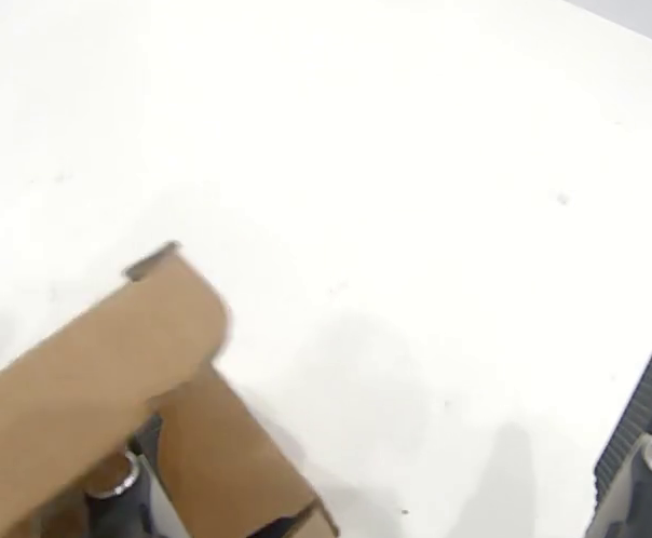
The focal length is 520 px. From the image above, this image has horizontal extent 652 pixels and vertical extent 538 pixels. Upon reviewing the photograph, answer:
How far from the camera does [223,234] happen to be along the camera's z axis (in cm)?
28.1

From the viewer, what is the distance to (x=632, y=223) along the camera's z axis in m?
0.28

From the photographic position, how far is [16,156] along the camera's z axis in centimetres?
32.2

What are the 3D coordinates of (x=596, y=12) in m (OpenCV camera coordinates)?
(0.878, -0.818, 1.621)

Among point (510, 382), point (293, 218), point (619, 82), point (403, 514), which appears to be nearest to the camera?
point (403, 514)

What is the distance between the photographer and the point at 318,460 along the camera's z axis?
210mm

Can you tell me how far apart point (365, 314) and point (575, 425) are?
106mm

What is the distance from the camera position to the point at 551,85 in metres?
0.34

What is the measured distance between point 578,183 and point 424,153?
0.09 metres

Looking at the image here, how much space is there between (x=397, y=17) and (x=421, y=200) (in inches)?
7.11

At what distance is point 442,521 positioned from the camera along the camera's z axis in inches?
7.62

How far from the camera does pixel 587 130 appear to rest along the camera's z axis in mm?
318

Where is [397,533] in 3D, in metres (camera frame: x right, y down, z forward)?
(0.030, 0.103, 0.192)

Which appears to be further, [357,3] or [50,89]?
[357,3]

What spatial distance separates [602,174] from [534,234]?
0.223ft

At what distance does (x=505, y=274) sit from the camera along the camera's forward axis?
25.9cm

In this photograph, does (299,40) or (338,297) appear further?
(299,40)

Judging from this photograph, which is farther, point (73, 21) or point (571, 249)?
point (73, 21)

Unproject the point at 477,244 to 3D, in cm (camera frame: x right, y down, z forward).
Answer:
(8.5, -1.2, 27.1)

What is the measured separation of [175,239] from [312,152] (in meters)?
0.10

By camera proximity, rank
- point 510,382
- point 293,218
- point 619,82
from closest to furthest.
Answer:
point 510,382 → point 293,218 → point 619,82

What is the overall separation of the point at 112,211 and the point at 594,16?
1.221ft

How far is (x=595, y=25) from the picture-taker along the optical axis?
1.256 feet
